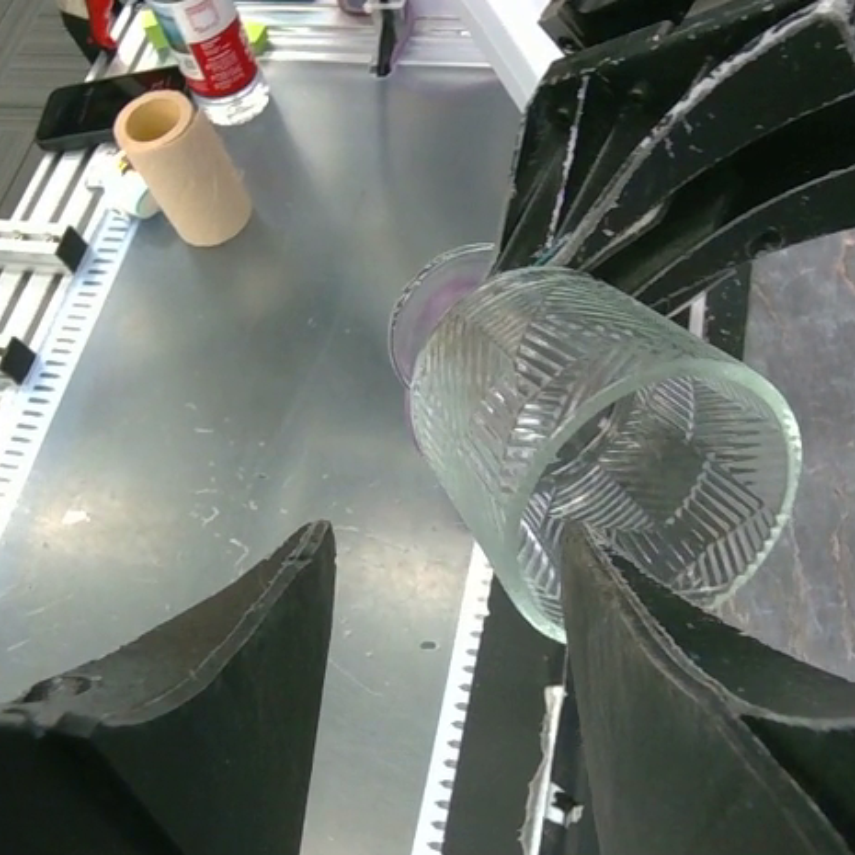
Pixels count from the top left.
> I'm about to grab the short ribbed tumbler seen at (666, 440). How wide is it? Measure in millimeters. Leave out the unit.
61
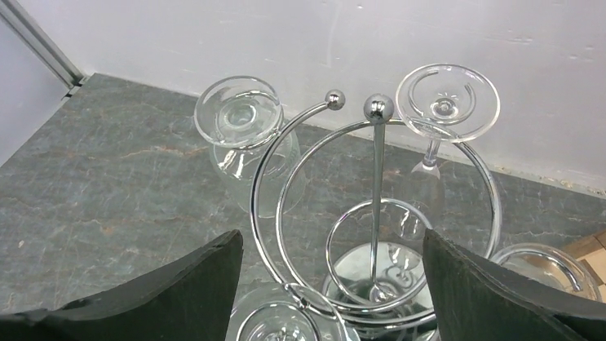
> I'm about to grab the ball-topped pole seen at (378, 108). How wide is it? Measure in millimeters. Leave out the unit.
13
